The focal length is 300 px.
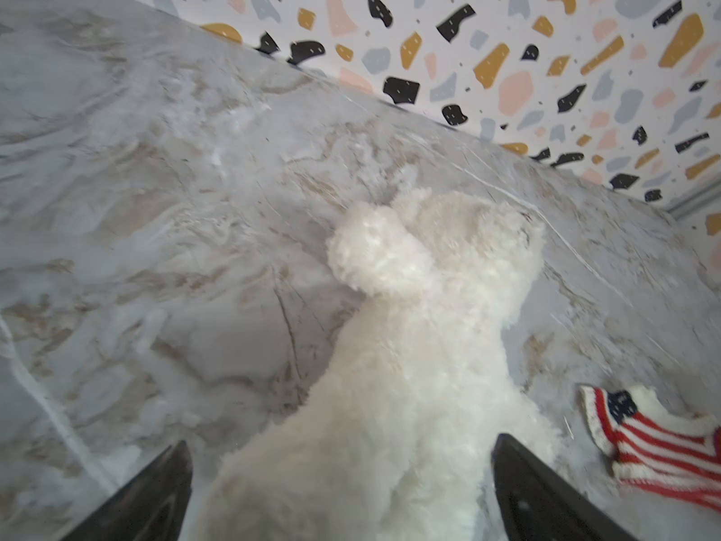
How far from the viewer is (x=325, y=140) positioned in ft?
1.18

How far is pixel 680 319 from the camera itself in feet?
1.56

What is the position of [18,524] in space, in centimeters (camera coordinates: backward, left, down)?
(-13.1, 16.7, 11.5)

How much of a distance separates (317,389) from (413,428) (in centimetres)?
5.0

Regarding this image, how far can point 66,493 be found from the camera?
0.14 m

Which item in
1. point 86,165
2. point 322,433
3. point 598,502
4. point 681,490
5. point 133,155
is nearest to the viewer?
point 322,433

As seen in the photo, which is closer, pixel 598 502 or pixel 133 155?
pixel 133 155

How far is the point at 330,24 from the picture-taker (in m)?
0.41

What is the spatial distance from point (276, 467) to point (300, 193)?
239 millimetres

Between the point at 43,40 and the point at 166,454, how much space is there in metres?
0.39

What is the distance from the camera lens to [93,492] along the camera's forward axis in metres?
0.15

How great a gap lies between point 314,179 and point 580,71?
1.445ft

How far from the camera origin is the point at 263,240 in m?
0.26

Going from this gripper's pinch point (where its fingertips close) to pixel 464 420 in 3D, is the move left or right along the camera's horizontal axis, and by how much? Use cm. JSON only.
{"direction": "right", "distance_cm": 6.2}

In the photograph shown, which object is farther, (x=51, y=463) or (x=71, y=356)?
(x=71, y=356)

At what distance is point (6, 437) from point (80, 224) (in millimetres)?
131

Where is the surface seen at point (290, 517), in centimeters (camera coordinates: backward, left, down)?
(-10.6, 2.6, 8.4)

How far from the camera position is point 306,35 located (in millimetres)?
416

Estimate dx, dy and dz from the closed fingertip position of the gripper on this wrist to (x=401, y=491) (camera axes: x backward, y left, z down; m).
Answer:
(-0.050, -0.026, 0.043)

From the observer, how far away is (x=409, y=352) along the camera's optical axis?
165 millimetres

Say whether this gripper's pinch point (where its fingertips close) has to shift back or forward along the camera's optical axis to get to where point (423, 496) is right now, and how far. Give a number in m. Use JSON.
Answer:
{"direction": "forward", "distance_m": 0.051}

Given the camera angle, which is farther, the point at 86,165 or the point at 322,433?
the point at 86,165

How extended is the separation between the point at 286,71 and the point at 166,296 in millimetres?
319

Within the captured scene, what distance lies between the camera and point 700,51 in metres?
0.47

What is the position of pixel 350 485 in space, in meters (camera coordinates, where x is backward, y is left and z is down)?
(-0.119, 0.004, 0.081)

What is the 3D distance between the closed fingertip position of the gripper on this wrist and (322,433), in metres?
0.04

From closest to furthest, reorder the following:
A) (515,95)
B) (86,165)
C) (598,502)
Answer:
1. (86,165)
2. (598,502)
3. (515,95)
